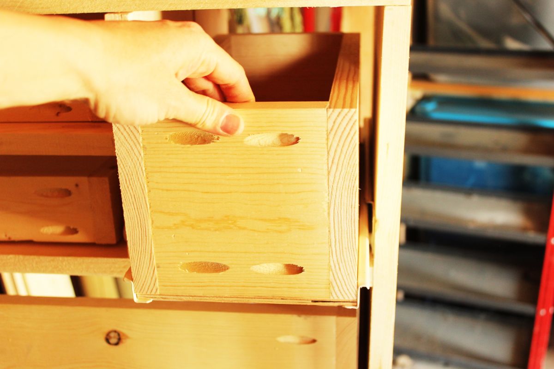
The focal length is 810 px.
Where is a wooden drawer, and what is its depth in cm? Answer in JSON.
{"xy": [254, 184], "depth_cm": 52.9}
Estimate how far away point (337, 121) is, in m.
0.504
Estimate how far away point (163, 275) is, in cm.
56.8
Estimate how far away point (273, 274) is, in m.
0.557
